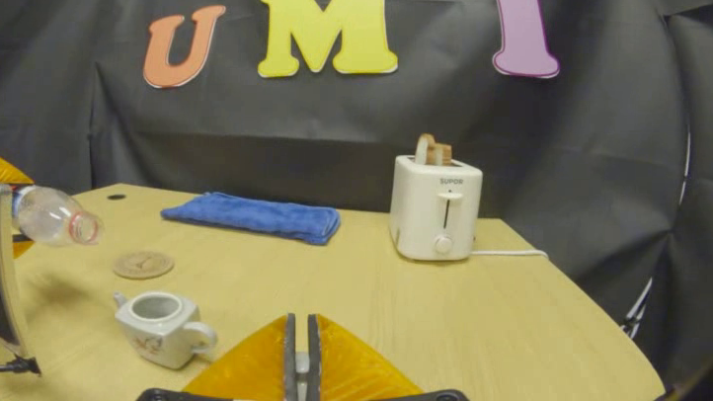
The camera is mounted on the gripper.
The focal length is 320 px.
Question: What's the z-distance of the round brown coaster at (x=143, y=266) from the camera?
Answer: ~14.3 inches

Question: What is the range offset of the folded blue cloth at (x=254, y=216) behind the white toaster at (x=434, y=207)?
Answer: ~5.2 inches

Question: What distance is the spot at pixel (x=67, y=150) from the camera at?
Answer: ~28.7 inches

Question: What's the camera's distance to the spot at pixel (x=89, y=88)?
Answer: ~29.7 inches

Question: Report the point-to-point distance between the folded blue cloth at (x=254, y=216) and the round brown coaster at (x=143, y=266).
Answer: ~9.8 inches

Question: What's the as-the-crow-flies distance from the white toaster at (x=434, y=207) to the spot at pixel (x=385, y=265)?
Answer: ~4.7 inches

